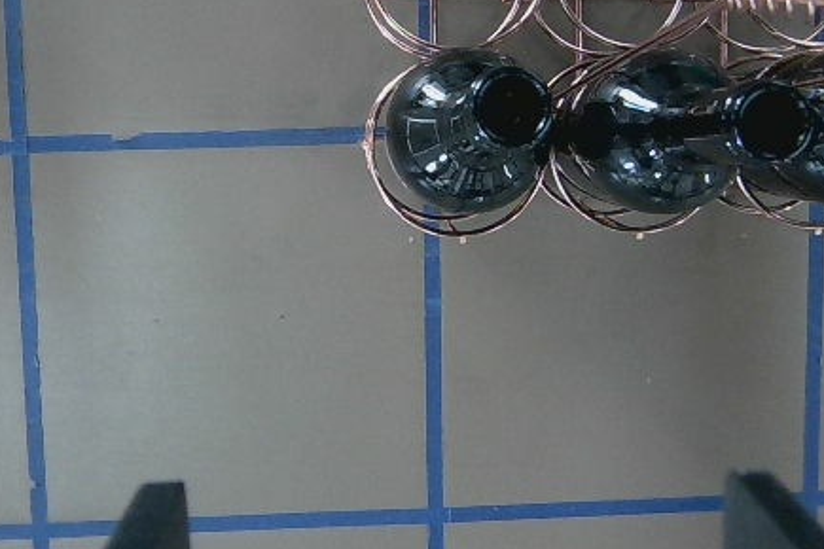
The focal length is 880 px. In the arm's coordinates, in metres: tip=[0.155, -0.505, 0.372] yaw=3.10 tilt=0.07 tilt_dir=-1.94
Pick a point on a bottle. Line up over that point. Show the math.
Bottle: at (470, 116)
Spot straight below the gripper: (393, 251)
Error right in the picture ≈ 0.018 m
Error up in the picture ≈ 0.073 m
Picture right, in the arm's axes = (cos(yaw), sin(yaw)) = (cos(3.10), sin(3.10)) = (-0.999, 0.042)
Picture up, in the arm's axes = (-sin(yaw), cos(yaw)) = (-0.042, -0.999)
Move = error right × picture right + error up × picture up = 0.018 × (-0.999, 0.042) + 0.073 × (-0.042, -0.999) = (-0.021, -0.072) m
Target = tip + move = (0.155, -0.505) + (-0.021, -0.072) = (0.134, -0.577) m
Distance to move = √((-0.021)² + (-0.072)²) = 0.075 m
Lined up to begin with (within 0.02 m)? 0.075 ≥ 0.02, so no
